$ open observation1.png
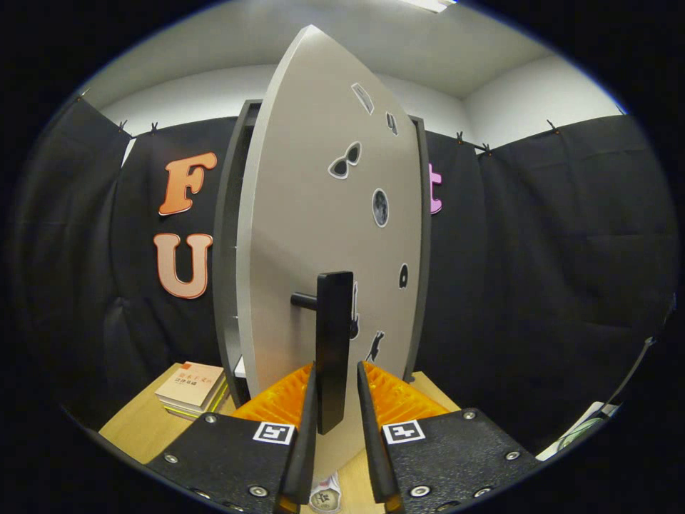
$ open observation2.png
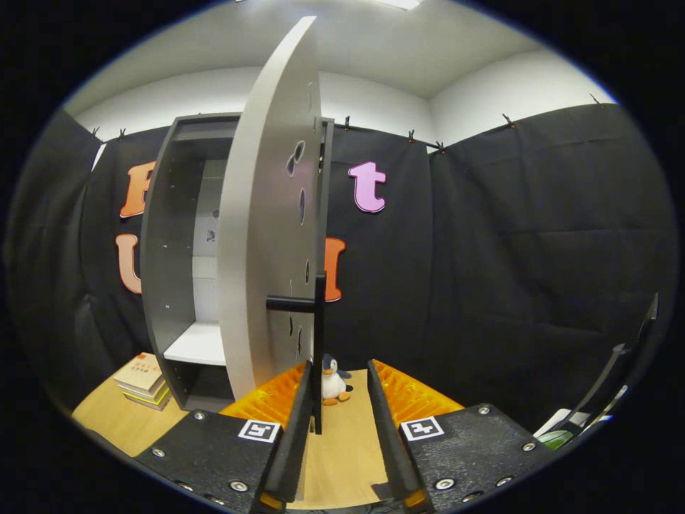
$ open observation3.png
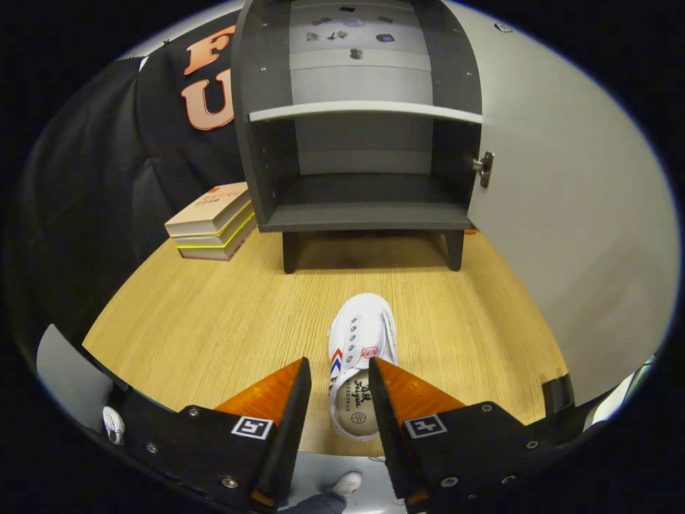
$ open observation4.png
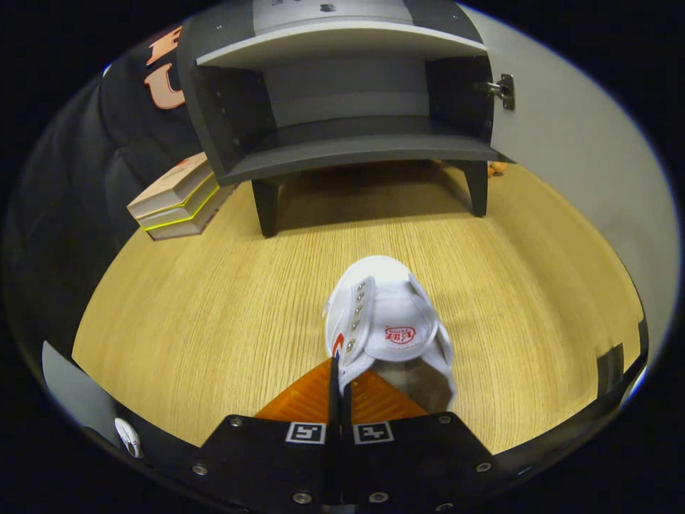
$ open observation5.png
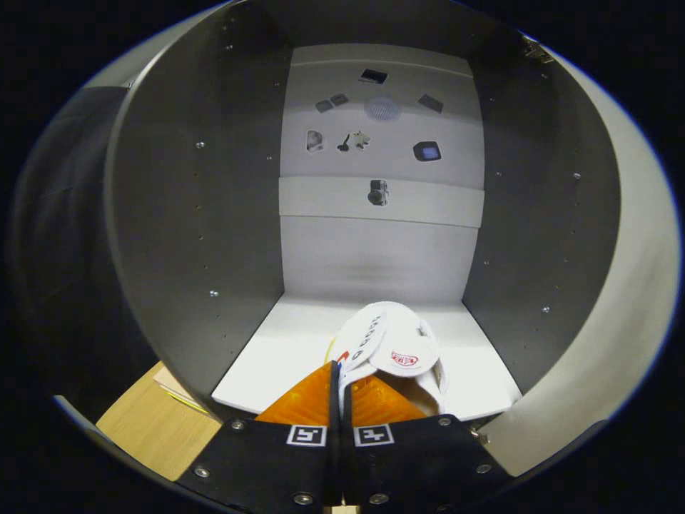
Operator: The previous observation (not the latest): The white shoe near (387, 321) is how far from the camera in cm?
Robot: 13.5 centimetres, roughly.
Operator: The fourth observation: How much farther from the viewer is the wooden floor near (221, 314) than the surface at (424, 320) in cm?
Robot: by 9.4 centimetres
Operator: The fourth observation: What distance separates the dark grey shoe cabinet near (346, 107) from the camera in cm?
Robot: It's about 38.3 centimetres away.
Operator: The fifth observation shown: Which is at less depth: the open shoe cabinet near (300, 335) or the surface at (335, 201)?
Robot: The nearer one is the open shoe cabinet near (300, 335).
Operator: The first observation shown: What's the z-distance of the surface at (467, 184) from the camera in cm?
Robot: Depth: 103.0 centimetres.
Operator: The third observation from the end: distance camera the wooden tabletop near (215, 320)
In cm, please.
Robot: 32.1 centimetres, roughly.
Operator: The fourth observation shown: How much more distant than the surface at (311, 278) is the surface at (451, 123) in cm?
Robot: By about 7.1 centimetres.
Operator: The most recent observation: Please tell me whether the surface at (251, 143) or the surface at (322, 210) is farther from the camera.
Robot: Farther: the surface at (322, 210)
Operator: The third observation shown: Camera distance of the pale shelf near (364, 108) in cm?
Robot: The camera is 24.2 centimetres from the pale shelf near (364, 108).
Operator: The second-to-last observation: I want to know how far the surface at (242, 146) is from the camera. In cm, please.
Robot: The depth is 25.3 centimetres.
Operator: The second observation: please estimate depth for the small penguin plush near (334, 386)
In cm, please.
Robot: Depth: 67.2 centimetres.
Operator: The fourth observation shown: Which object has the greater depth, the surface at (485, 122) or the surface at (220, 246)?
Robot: The farther one is the surface at (220, 246).
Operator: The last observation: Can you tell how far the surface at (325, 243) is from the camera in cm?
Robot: Its depth is about 39.1 centimetres.
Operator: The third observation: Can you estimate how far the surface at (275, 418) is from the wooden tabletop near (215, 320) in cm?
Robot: Estimated: 30.5 centimetres.
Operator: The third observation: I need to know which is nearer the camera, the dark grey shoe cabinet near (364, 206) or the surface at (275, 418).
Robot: The surface at (275, 418) sits closer.
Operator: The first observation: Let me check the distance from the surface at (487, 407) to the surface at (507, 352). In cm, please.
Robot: Roughly 40.6 centimetres.
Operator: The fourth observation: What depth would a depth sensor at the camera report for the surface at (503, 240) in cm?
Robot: Estimated at 24.6 centimetres.
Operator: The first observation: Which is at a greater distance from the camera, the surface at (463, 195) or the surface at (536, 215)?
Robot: The surface at (463, 195), it's more distant.
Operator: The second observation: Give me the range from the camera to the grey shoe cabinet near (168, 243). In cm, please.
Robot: The grey shoe cabinet near (168, 243) sits about 44.2 centimetres away.
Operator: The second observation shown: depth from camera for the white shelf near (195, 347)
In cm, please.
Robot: Looks like 44.0 centimetres.
